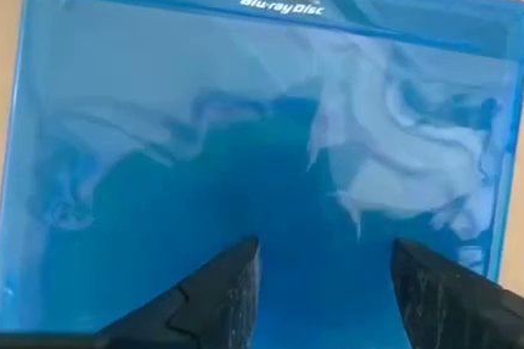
quick check: the blue jewel case at 263,161 left or right of the tool tip
Reply in plain English.
Going by the photo, left.
Depth reading at the blue jewel case at 263,161? I need it in inches. Reply in plain English.
Roughly 4.1 inches.
